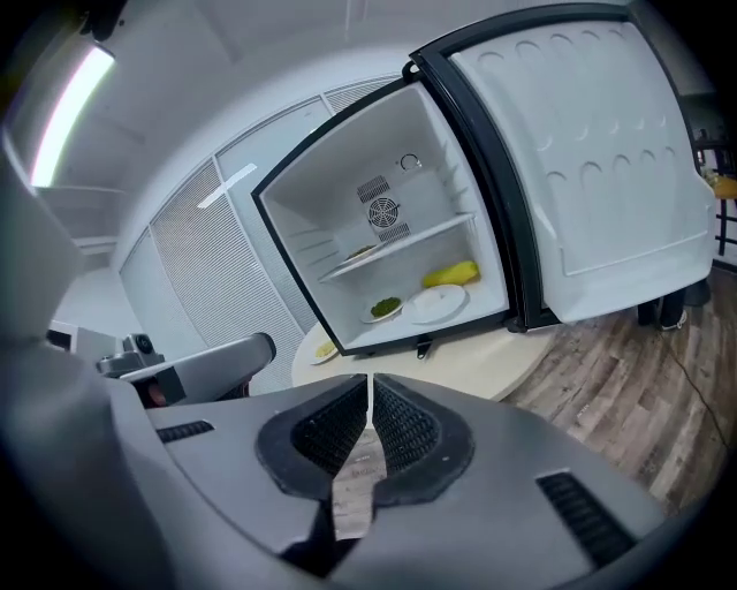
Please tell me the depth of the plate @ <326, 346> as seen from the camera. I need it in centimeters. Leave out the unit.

57.4

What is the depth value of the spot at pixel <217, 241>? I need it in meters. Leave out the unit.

1.248

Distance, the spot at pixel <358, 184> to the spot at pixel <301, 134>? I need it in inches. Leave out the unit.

52.9

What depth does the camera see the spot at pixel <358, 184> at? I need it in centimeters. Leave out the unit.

44.6

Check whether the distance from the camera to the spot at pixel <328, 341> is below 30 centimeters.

No.

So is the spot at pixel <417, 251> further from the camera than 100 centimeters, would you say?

No.

